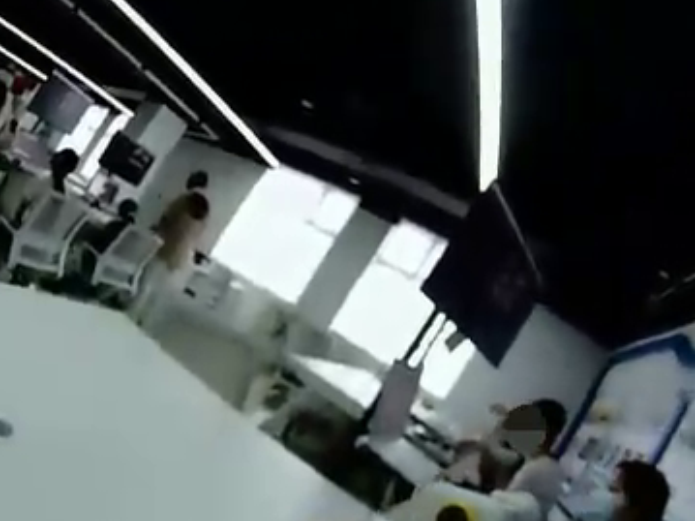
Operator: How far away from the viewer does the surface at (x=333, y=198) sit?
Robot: around 216 inches
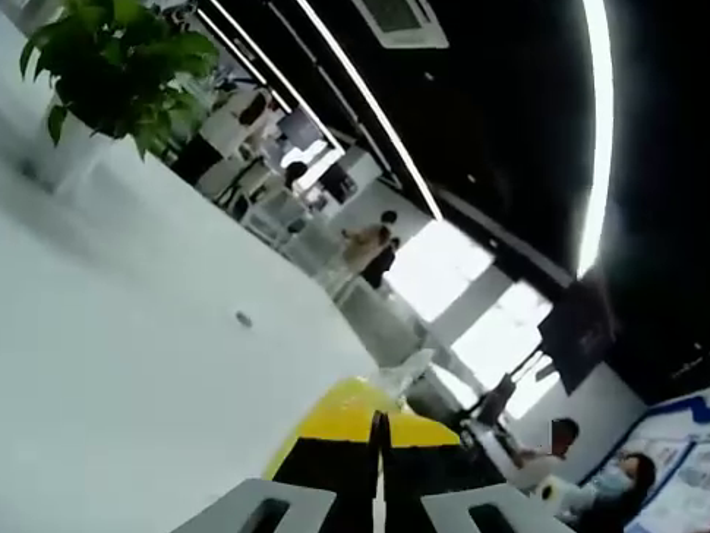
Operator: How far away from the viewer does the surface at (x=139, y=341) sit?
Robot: around 12 inches
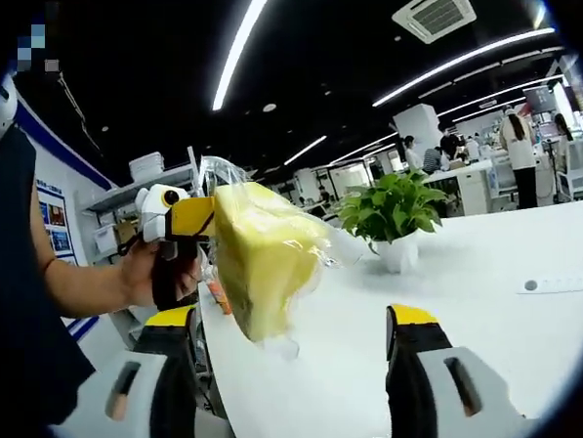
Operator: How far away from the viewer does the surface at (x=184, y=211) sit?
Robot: around 6 inches
